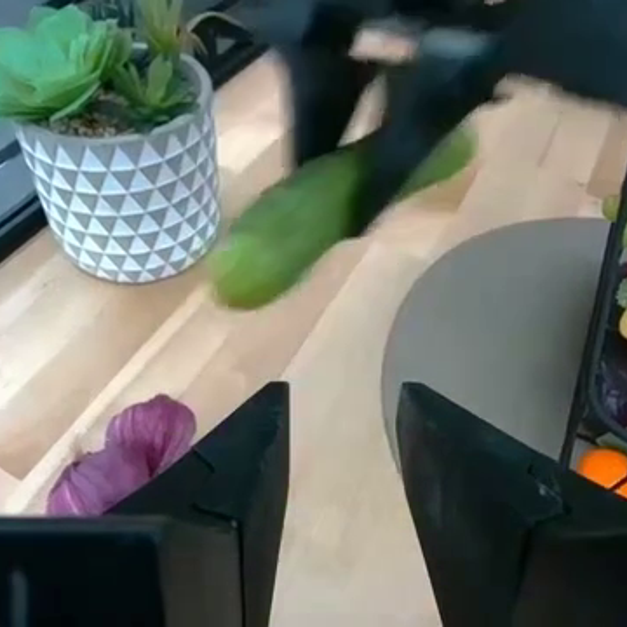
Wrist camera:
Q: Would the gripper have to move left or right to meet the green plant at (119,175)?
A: left
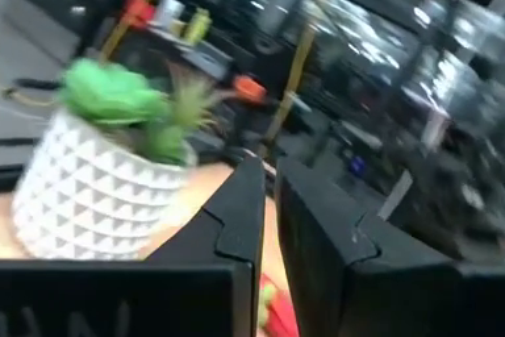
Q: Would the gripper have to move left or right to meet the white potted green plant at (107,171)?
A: left
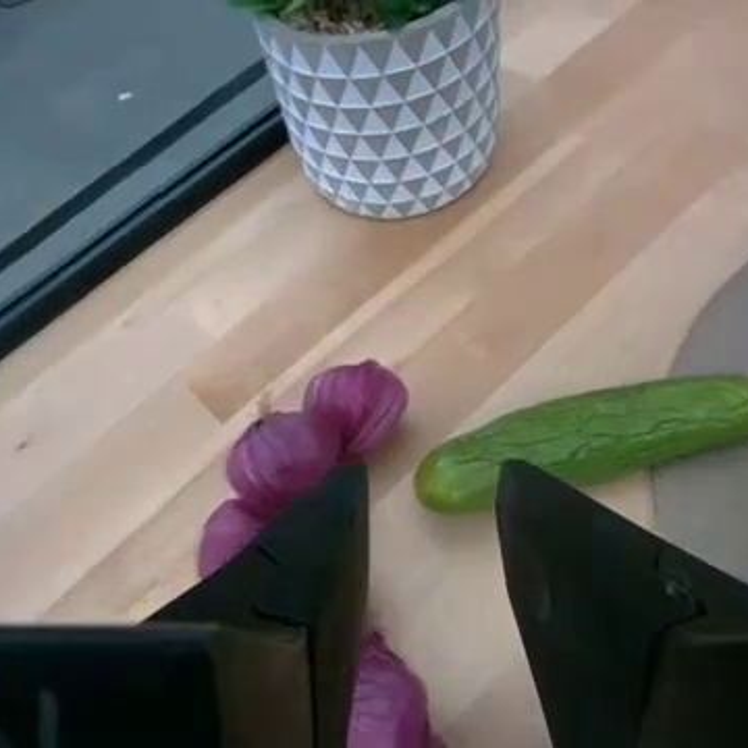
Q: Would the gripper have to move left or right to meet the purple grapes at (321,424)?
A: left
